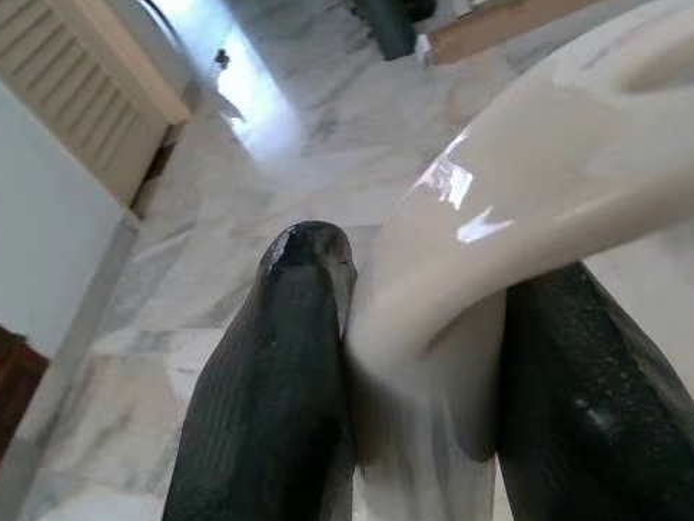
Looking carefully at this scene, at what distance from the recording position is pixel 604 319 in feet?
0.204

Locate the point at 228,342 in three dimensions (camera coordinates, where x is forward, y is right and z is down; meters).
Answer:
(0.067, -0.014, 0.010)

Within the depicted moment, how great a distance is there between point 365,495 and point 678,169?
0.059 meters

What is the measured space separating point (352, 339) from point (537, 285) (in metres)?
0.023

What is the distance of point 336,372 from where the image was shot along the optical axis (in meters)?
0.062

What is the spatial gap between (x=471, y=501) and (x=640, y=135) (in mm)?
54

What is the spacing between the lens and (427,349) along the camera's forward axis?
0.198 feet

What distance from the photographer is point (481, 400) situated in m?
0.068

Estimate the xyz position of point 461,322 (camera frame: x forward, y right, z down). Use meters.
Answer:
(0.060, 0.012, 0.007)

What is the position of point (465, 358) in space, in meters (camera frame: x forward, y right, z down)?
(0.062, 0.013, 0.011)

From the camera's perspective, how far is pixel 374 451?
0.074 metres

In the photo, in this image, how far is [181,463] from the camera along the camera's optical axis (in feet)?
0.208

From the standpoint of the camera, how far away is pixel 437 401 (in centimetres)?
6.5

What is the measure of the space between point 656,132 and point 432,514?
58mm

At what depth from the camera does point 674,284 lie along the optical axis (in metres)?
0.871

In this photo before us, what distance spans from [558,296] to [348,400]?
0.027 metres

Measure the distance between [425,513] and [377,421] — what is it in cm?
2.1

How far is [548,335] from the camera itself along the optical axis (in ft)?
0.204
